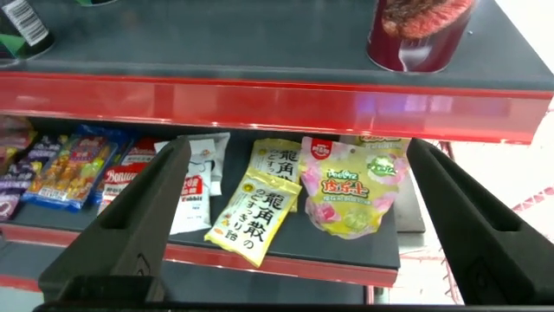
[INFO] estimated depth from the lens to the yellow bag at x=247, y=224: 22.4 inches
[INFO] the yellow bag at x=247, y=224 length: 7.3 inches
